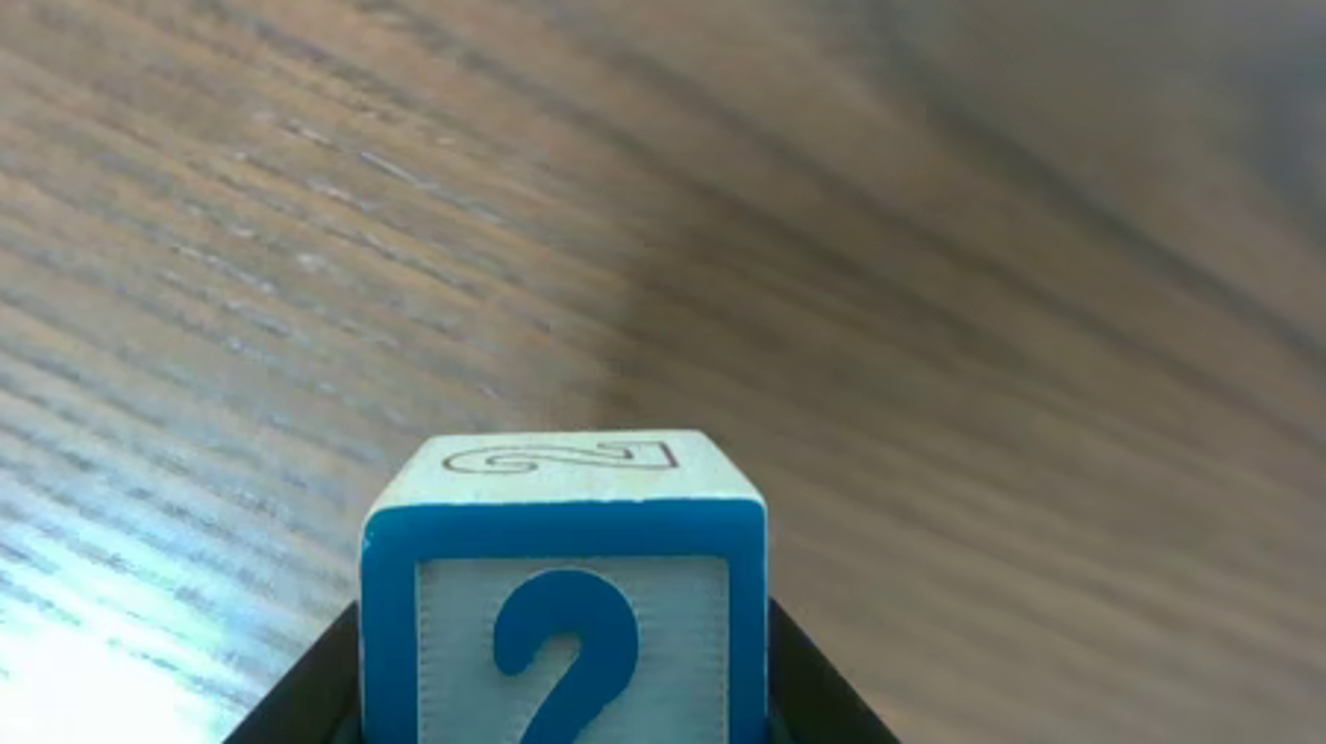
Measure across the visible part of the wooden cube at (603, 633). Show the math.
Actual size: about 3.2 cm
Edge pixels: (363, 633), (765, 633)
Size in pixels = 765 - 363 = 402 px
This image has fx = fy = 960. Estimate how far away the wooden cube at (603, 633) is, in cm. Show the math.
Distance = focal length * actual size / size in pixels = 960 * 3.2 / 402 = 7.6 cm
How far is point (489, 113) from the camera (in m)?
0.153
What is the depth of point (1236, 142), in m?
0.160
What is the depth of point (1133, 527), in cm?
15.6
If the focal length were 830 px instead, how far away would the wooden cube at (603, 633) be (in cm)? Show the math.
Distance = focal length * actual size / size in pixels = 830 * 3.2 / 402 = 6.6 cm
